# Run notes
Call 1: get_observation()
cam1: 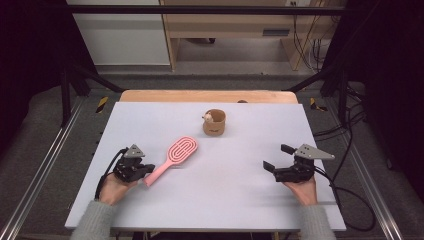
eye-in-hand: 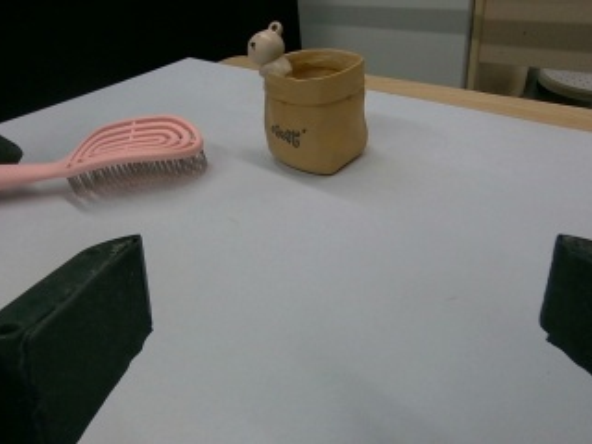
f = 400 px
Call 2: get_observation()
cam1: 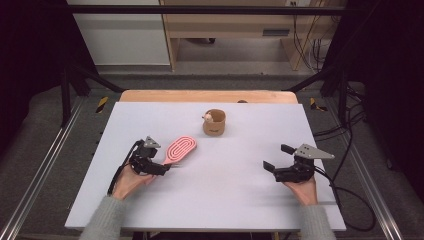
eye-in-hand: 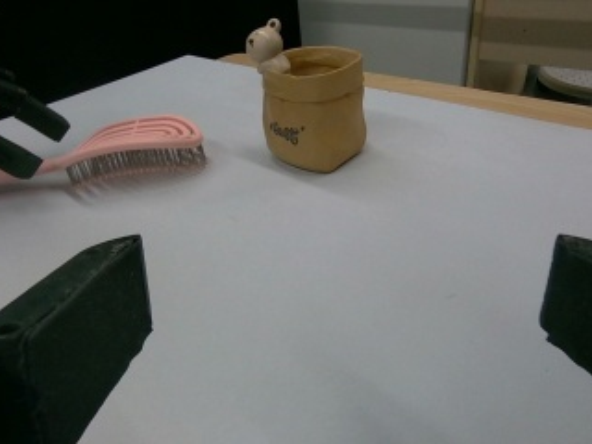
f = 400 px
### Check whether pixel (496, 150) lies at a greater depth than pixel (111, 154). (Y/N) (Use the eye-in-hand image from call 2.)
N.

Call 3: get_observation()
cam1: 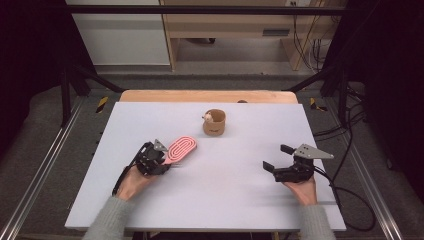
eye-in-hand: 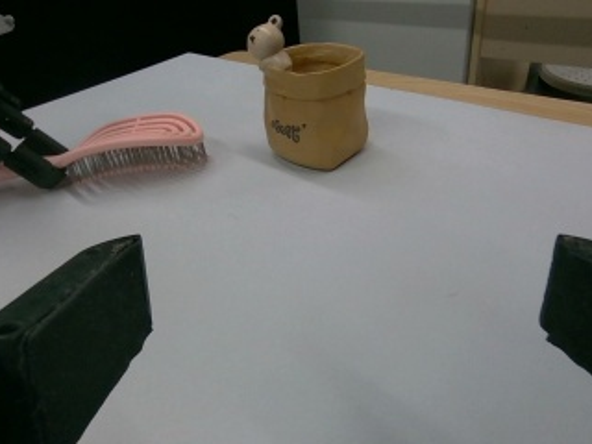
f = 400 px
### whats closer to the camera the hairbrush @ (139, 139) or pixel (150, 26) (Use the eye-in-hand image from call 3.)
The hairbrush @ (139, 139) is closest.

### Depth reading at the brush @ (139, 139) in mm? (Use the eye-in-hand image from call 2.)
It's roughly 333 mm from the lens.

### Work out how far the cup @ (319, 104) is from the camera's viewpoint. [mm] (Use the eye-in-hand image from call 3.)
It's roughly 280 mm from the lens.

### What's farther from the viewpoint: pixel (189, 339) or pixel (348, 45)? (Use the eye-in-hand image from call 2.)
The more distant is pixel (348, 45).

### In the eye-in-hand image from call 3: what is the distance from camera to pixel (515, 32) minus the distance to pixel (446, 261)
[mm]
My estimate is 1016 mm.

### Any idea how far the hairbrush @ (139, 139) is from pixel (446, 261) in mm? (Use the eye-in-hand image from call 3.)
Approximately 249 mm.

